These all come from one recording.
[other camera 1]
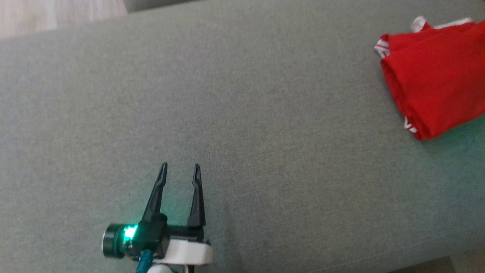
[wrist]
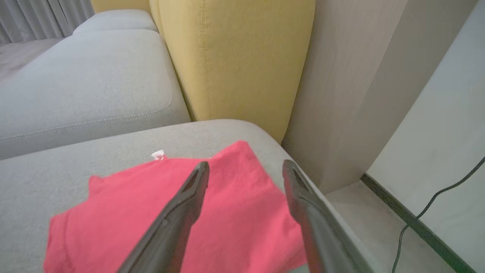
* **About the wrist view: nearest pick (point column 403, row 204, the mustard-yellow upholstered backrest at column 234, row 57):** The mustard-yellow upholstered backrest at column 234, row 57.
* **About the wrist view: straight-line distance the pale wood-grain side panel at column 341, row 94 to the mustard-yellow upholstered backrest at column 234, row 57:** 272 mm.
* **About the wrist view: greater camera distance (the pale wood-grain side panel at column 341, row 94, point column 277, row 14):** The pale wood-grain side panel at column 341, row 94.
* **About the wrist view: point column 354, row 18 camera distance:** 378 mm.
